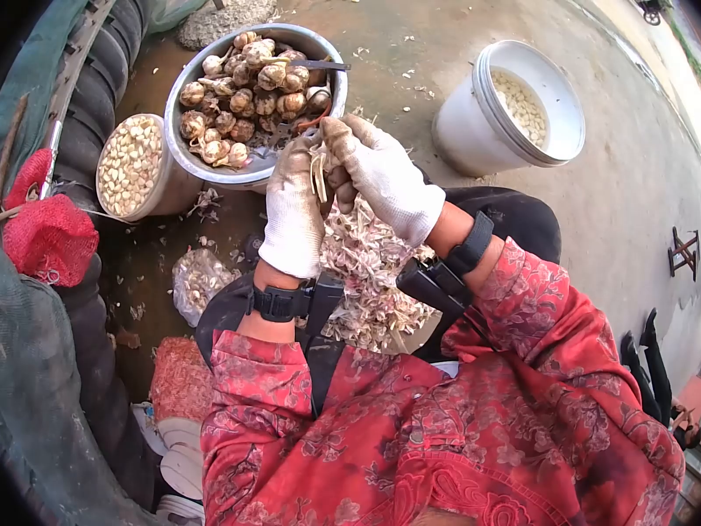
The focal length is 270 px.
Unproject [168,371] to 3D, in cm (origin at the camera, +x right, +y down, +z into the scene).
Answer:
(-51.6, 29.9, 58.4)

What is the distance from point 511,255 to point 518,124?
23.32 inches

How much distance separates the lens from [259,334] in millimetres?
258

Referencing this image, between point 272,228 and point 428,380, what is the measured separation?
271 millimetres

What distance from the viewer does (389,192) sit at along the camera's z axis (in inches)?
8.42

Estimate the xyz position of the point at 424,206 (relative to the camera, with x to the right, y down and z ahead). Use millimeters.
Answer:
(61, -48, 215)

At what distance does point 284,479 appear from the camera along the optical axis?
0.564 ft

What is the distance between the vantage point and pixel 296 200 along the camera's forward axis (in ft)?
0.761

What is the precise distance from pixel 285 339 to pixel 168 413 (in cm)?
59.6

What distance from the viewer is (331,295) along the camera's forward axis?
281 millimetres

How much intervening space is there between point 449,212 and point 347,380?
273mm

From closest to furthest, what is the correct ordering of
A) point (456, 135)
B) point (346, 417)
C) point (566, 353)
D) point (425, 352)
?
point (566, 353) < point (346, 417) < point (425, 352) < point (456, 135)

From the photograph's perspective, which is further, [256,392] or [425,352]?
[425,352]

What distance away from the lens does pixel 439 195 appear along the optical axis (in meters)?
0.224

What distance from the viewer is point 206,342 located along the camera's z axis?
0.302 m

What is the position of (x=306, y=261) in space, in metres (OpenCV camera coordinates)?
(-0.042, -0.002, 0.252)

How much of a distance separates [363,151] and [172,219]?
753mm

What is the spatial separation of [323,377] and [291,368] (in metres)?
0.094

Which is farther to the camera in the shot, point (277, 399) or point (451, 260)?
point (277, 399)

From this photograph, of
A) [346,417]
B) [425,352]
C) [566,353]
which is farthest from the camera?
[425,352]

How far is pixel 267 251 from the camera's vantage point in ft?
0.824

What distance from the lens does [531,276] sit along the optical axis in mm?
210

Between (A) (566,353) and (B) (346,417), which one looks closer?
(A) (566,353)
